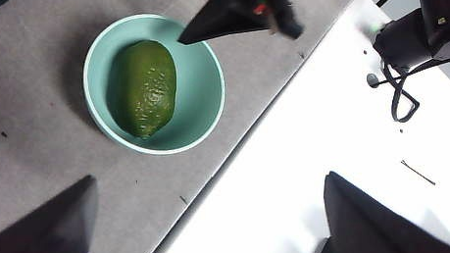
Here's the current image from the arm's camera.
Which side of the avocado is its far side from the gripper, right or left, as the camera sees it? Left
Does hugging the right side of the frame give less or more clearance from the avocado than hugging the left side? More
